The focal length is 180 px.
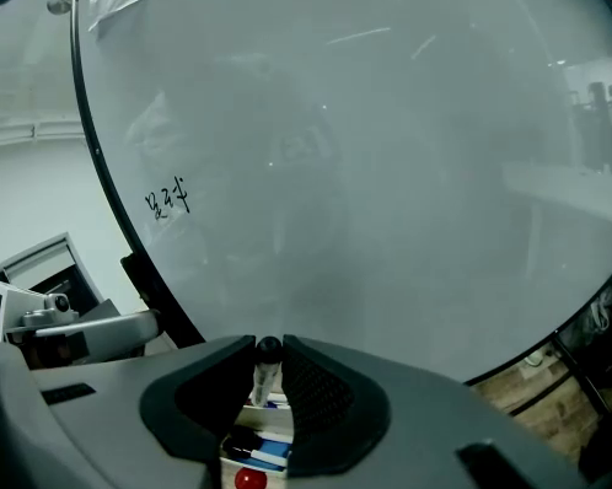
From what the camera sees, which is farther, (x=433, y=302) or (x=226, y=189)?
(x=433, y=302)

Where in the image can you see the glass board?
(371, 157)

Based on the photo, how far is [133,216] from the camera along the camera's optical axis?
0.130m

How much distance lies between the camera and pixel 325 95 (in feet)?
0.311

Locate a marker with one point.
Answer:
[267,369]

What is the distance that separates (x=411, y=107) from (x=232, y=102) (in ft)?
0.366

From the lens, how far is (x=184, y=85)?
0.090 metres

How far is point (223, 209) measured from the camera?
0.124 meters

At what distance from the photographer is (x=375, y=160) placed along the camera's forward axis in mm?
108

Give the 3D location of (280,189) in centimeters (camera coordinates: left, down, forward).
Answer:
(1.6, -3.6, 11.8)

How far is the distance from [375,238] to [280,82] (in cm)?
11.7

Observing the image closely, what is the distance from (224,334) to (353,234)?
0.163 meters

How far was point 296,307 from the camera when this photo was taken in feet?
0.497

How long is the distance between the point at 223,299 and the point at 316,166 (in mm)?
136

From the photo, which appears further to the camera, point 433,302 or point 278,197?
point 433,302

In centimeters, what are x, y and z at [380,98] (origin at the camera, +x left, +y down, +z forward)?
(-4.8, -8.6, 9.4)

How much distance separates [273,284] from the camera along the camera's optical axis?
0.474ft

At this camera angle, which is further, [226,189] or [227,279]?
[227,279]

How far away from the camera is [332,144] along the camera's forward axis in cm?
10.6
